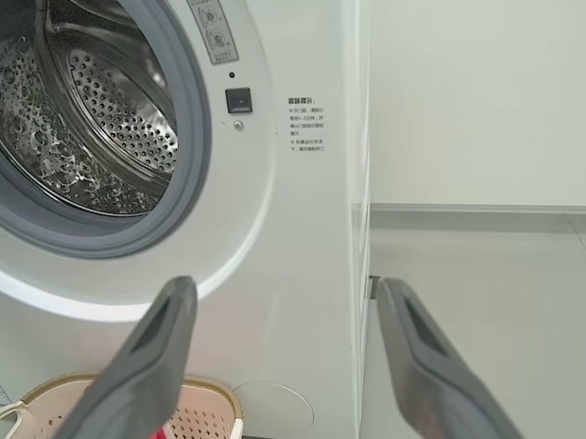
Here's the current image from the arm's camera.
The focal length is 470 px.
### How much farther off is pixel (545, 356) than pixel (82, 368)?
0.168m.

### How far back from the lens is pixel (523, 249)?
0.985m.

### What's the depth of pixel (187, 176) in this frame?
0.439m.

### What distance separates pixel (466, 220) from the camera?
1.124m.

### pixel (18, 415) or pixel (527, 142) nearer to camera
Pixel (18, 415).

### Taking depth into account, what's the distance between pixel (82, 368) and pixel (545, 356)?
0.665m.

